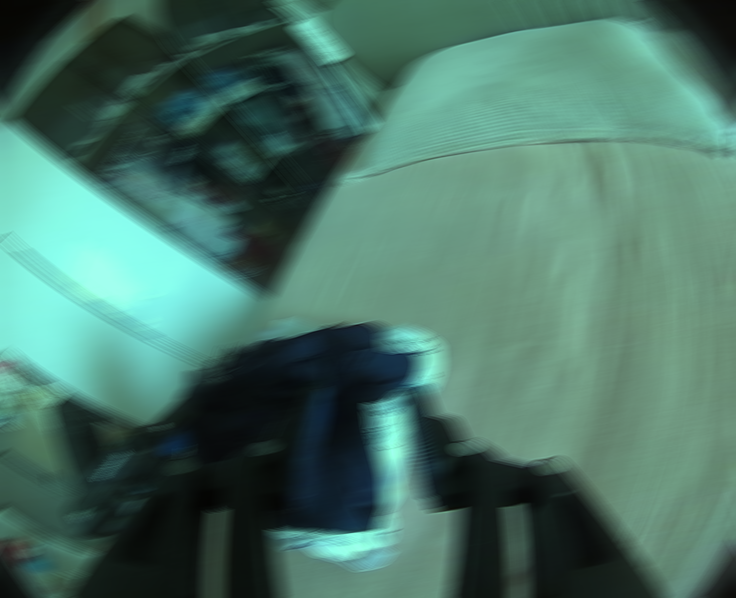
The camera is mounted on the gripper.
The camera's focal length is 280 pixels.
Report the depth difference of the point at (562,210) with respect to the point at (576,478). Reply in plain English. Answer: 9.5 centimetres behind.
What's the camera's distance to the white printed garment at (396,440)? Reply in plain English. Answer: Around 20.0 centimetres.
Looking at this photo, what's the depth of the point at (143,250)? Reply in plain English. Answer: Around 84.8 centimetres.
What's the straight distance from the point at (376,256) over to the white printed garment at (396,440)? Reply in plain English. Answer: It's about 24.6 centimetres.
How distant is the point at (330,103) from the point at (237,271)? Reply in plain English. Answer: Straight line: 107.3 centimetres.
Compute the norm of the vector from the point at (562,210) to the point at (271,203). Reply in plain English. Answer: Somewhere around 133.6 centimetres.
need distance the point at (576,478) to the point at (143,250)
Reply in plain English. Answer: It comes to 132.6 centimetres.
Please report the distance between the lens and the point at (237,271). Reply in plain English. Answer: The point at (237,271) sits about 119.6 centimetres away.
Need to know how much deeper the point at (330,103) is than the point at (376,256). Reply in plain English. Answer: 87.8 centimetres farther.
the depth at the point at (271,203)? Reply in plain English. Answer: Its depth is about 127.6 centimetres.
